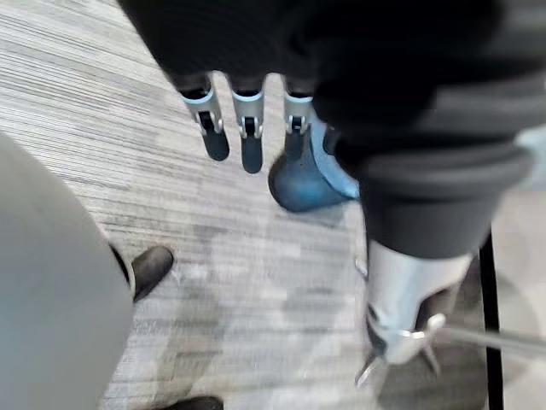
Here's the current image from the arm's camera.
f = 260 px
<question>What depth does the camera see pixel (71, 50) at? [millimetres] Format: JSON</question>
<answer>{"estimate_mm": 503}</answer>
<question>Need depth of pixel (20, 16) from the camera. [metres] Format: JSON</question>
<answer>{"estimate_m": 0.471}</answer>
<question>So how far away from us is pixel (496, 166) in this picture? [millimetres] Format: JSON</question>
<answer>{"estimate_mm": 44}</answer>
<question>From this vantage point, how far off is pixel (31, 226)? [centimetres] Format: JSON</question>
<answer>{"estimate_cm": 11.7}</answer>
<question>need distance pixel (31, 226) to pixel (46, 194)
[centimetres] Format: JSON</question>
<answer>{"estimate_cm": 3.0}</answer>
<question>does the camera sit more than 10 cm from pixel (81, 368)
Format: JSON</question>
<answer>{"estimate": true}</answer>
